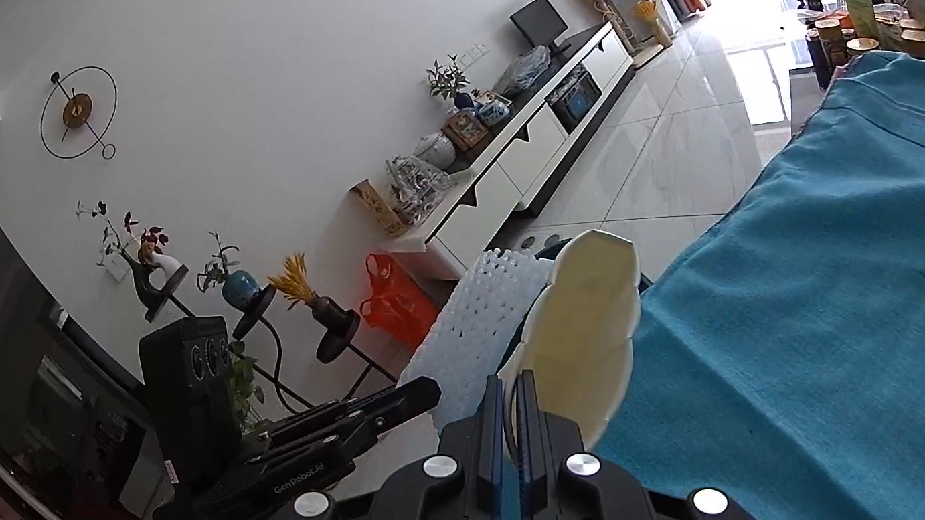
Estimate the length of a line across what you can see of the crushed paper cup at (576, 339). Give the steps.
Actual size ≈ 3.9 cm
Endpoints: (527, 315), (631, 366)
Size in the image = √((631 − 527)² + (366 − 315)²) = 116 px
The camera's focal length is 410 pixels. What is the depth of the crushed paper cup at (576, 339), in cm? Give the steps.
Distance from the camera = focal length × actual size ÷ size in the image = 410 × 3.9 ÷ 116 = 13.8 cm
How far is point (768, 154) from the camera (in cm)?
125.2
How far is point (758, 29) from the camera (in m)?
1.931
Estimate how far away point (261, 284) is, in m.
1.469
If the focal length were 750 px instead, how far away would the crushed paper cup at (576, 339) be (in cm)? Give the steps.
Distance from the camera = focal length × actual size ÷ size in the image = 750 × 3.9 ÷ 116 = 25.2 cm
